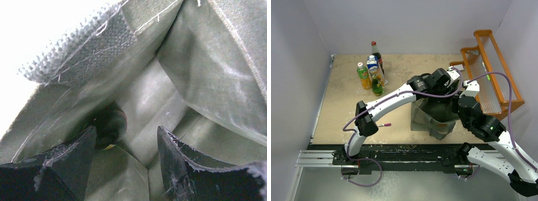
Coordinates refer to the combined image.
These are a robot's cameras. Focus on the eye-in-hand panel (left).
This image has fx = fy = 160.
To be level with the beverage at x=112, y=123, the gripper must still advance 7.9 cm.
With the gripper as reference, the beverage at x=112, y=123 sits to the left.
